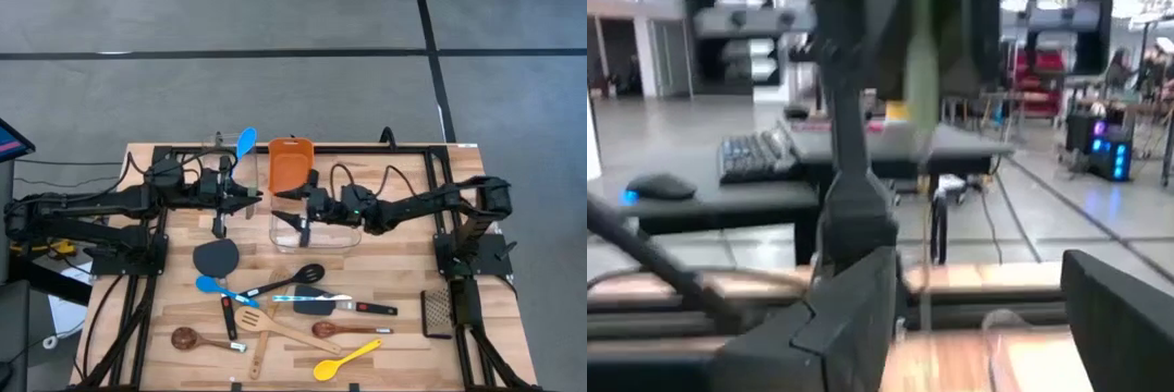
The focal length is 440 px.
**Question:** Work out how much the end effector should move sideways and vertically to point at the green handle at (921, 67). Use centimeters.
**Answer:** left by 1.6, up by 4.4

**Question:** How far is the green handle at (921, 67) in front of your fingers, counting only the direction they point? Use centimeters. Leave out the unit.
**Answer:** 5.0

